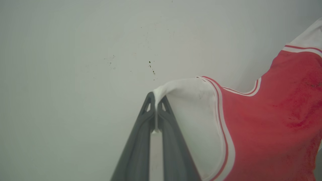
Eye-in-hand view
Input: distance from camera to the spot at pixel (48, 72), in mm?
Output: 274 mm
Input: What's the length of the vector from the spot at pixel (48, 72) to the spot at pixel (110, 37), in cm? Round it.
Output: 17 cm
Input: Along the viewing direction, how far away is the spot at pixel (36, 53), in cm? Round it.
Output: 26 cm
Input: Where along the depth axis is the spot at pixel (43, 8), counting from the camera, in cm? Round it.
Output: 25 cm
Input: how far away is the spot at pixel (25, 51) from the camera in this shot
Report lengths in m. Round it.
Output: 0.25 m
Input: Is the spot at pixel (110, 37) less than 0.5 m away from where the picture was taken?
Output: Yes
